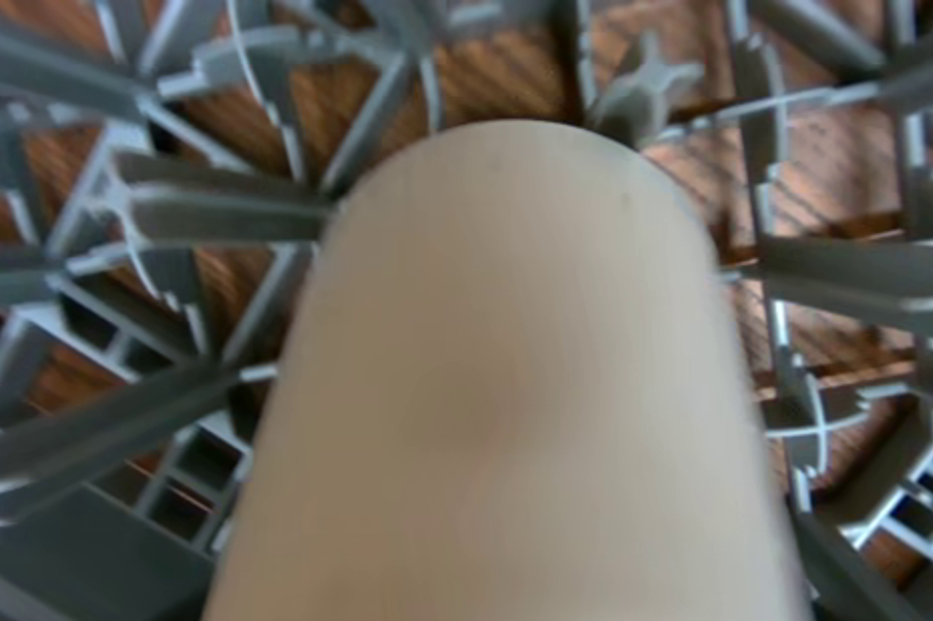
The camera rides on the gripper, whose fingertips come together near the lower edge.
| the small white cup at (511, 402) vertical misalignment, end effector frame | 0.038 meters up |
